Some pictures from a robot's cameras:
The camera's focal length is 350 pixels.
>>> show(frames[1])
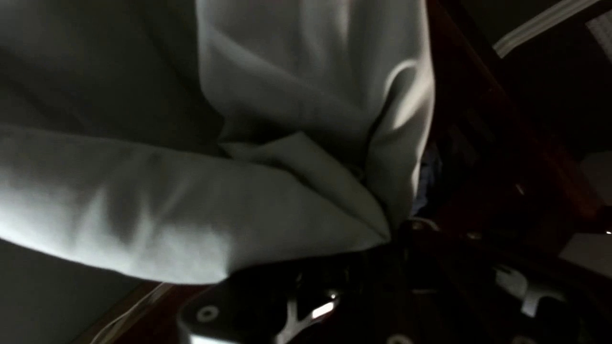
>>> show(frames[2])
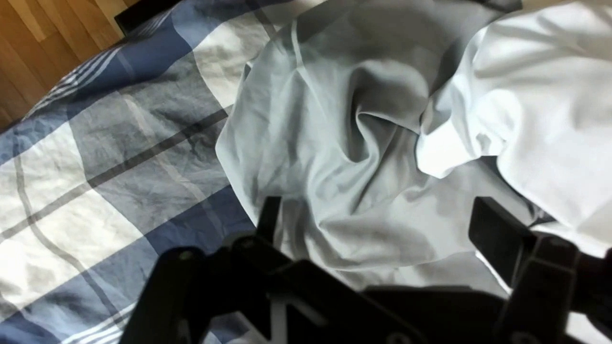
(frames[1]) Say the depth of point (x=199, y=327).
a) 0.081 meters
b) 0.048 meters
a)
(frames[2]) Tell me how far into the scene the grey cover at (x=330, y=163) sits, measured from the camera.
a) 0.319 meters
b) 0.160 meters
a)
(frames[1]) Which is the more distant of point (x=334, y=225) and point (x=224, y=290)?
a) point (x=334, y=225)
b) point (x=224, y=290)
a)
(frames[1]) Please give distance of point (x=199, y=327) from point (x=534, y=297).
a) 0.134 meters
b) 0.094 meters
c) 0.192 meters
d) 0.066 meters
b)
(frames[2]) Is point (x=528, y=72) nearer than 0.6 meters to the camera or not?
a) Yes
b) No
a)
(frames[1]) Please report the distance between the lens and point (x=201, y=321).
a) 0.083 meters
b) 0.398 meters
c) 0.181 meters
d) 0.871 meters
a)
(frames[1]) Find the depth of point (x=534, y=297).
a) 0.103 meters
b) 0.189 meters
a)
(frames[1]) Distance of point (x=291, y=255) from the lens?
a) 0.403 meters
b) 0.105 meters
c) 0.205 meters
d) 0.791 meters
b)
